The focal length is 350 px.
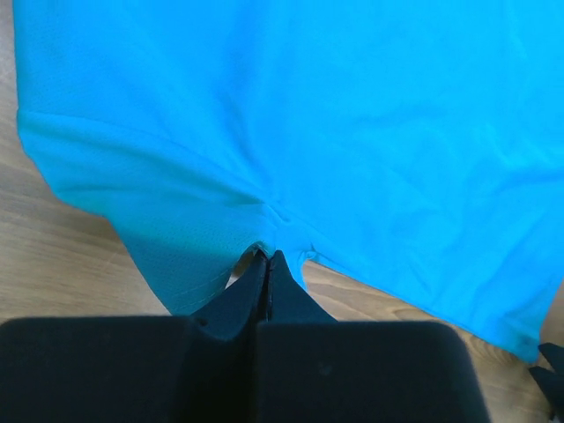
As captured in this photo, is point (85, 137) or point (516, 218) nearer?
point (85, 137)

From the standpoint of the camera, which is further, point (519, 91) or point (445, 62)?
point (519, 91)

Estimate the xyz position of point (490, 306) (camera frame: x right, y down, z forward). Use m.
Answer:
(0.216, 0.095, 0.358)

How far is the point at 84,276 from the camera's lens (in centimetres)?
17.9

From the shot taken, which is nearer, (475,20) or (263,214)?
(263,214)

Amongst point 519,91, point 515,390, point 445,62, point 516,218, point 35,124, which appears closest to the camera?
point 35,124

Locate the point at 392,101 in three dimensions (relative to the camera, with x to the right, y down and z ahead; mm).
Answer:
(79, -83, 250)

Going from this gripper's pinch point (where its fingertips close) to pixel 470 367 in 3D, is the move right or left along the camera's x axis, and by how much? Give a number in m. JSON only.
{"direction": "right", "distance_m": 0.023}

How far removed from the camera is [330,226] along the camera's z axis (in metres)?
0.244

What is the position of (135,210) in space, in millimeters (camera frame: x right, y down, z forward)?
(-74, -3, 172)

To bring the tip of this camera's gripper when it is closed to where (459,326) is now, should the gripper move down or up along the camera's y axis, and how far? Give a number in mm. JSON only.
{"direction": "down", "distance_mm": 90}

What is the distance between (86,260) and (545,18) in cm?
42.6

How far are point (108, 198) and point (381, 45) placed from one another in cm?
20.1

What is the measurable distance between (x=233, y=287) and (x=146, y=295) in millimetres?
116

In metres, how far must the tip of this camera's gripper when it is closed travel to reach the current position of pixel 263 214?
0.062

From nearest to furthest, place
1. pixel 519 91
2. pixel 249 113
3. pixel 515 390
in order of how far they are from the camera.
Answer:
pixel 249 113 < pixel 519 91 < pixel 515 390

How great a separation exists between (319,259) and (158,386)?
0.713 ft

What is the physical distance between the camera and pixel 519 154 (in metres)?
0.334

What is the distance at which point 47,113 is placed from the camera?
0.511 feet

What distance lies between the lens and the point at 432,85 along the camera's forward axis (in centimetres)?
26.6

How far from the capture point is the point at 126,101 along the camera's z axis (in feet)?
0.554

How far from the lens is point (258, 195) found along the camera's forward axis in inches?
8.20

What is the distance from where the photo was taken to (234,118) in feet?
0.640

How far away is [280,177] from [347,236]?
7.1cm

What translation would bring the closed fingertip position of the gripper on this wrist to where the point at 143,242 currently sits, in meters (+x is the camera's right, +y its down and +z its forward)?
(-0.061, -0.006, 0.016)

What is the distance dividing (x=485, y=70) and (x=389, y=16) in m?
0.114

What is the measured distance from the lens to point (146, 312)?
0.647ft
